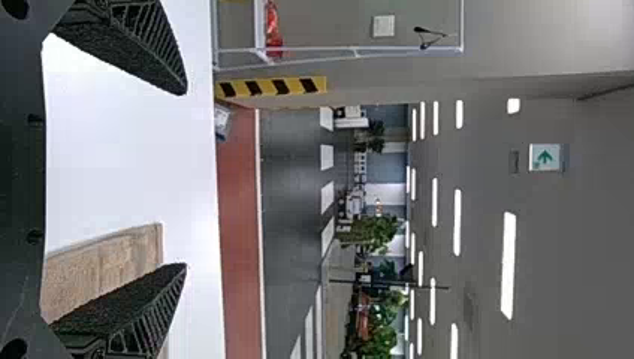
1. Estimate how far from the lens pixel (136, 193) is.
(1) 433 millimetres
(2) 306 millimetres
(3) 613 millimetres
1
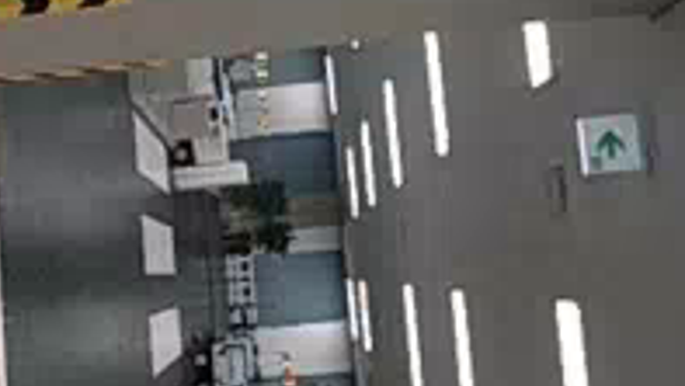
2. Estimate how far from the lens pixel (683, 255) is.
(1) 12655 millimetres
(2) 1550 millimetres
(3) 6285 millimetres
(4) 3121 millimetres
4
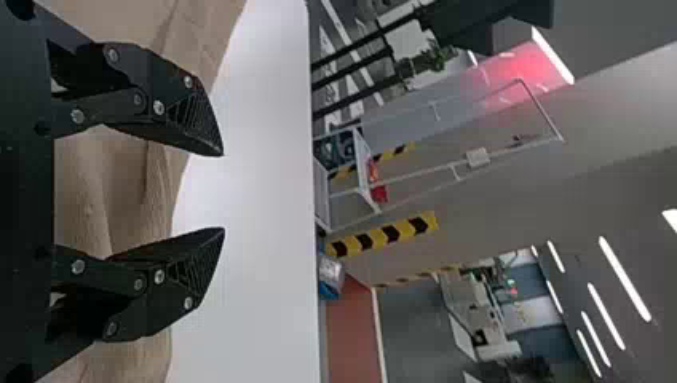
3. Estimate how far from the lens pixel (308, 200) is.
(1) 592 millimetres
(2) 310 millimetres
1
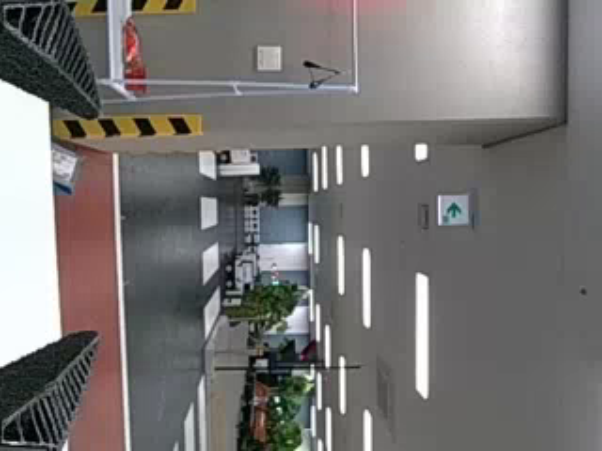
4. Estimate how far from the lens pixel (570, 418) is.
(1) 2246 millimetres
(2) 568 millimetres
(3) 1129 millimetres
1
